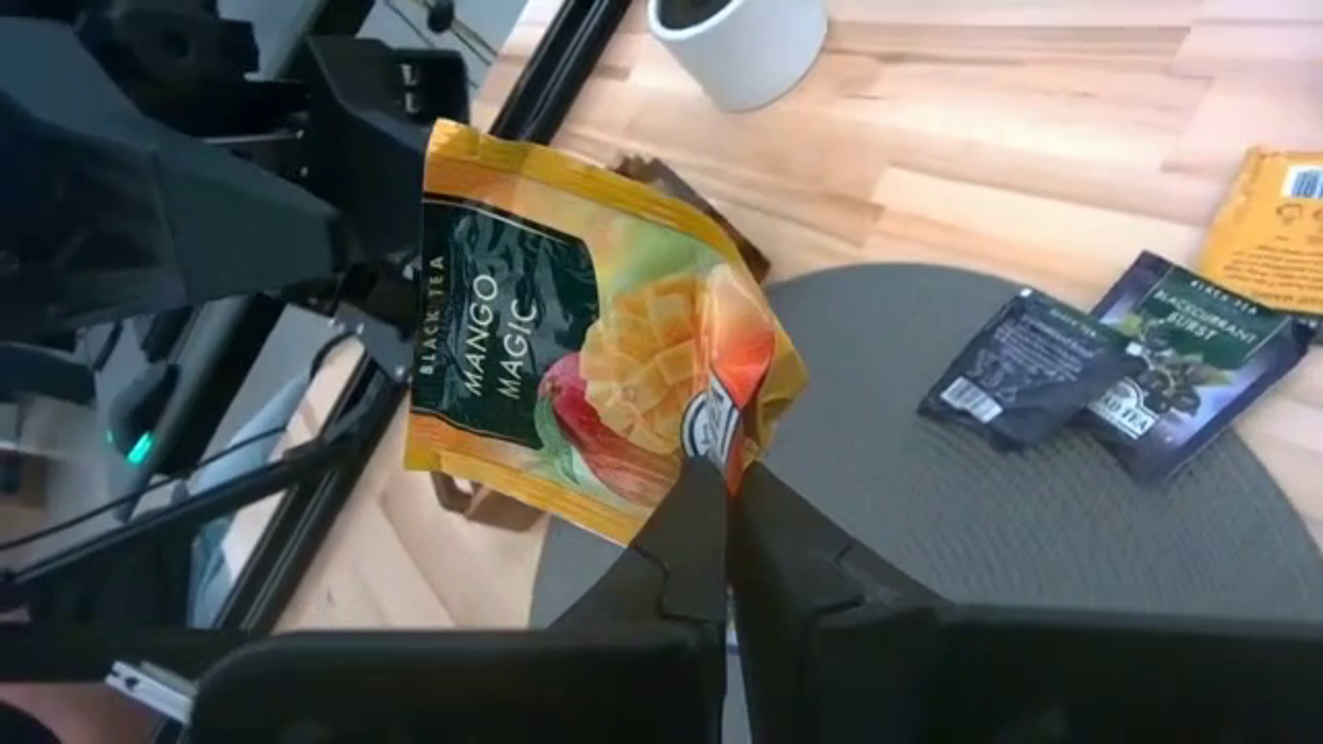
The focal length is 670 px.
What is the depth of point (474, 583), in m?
0.467
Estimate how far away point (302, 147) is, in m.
0.182
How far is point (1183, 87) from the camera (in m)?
0.295
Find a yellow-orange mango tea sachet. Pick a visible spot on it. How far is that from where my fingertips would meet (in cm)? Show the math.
Where the fingertips would meet: pixel (721, 490), depth ≈ 10.9 cm
Yellow-orange mango tea sachet: pixel (590, 352), depth ≈ 10.9 cm
Forward = object depth − fingertip depth = 10.9 − 10.9 = 0.0 cm
Right of the fingertips ≈ -2.1 cm
Down from the fingertips ≈ -2.2 cm
Straight-line distance = √(forward² + right² + down²) = √(0.0² + (-2.1)² + (-2.2)²) = 3.0 cm
